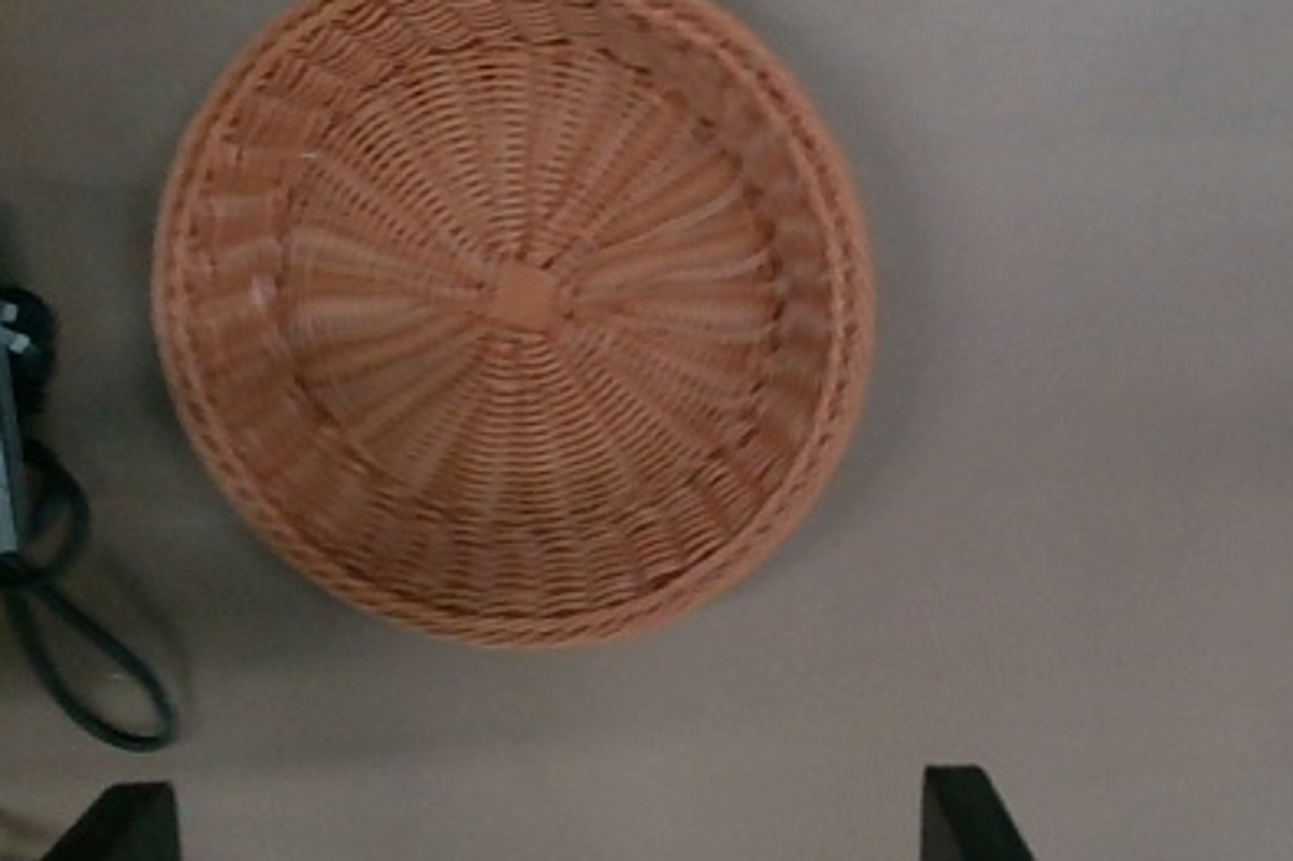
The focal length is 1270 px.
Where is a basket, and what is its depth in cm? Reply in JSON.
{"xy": [515, 256], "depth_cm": 55.1}
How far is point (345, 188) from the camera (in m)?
0.546
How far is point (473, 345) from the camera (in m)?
0.561
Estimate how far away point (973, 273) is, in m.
0.567
